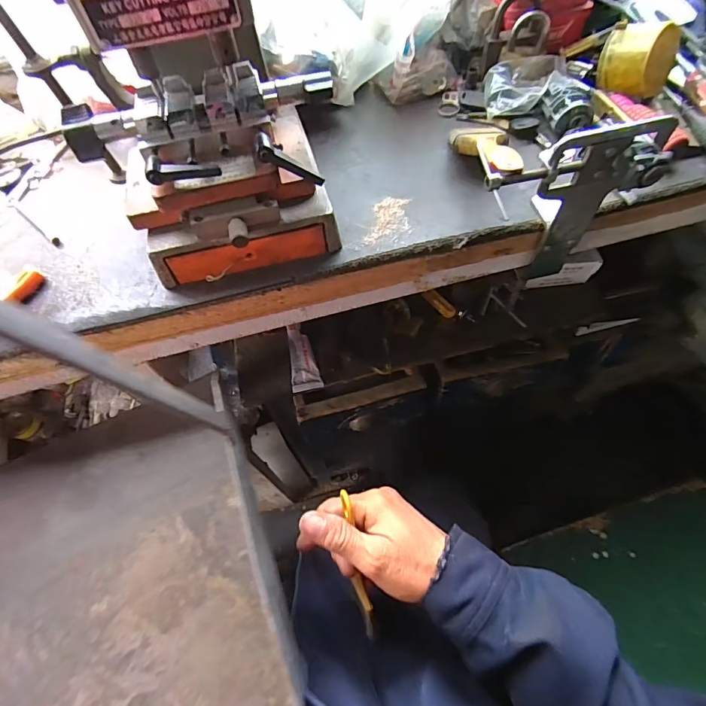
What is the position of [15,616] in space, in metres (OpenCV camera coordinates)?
(-0.279, 0.218, 0.361)

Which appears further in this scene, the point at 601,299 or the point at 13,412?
the point at 13,412

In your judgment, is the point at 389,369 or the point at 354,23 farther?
the point at 389,369

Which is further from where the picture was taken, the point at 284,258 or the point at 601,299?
the point at 601,299

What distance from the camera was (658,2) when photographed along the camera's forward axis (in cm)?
47.3

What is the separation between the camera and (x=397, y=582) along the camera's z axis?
0.310 m

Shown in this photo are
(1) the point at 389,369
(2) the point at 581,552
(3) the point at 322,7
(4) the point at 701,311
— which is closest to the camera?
(3) the point at 322,7

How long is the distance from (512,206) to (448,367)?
306mm

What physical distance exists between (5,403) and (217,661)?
2.017 ft

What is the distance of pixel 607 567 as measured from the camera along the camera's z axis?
2.079ft

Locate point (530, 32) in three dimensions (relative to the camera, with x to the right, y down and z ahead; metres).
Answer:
(0.188, -0.339, 0.462)

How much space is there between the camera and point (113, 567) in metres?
0.380

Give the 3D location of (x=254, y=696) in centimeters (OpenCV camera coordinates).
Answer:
(-7.6, 26.6, 33.7)

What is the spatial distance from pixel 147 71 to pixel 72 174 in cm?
24.4

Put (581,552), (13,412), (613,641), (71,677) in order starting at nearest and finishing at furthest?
1. (613,641)
2. (71,677)
3. (581,552)
4. (13,412)

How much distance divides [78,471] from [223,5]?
405 mm

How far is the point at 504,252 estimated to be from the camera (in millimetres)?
419

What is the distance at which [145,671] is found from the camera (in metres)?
0.344

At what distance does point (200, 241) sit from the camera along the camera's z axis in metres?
0.354

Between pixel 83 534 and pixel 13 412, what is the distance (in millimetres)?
461

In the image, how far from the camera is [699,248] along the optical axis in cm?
76.6

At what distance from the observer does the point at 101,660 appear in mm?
349

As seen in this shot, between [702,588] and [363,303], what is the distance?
623 millimetres
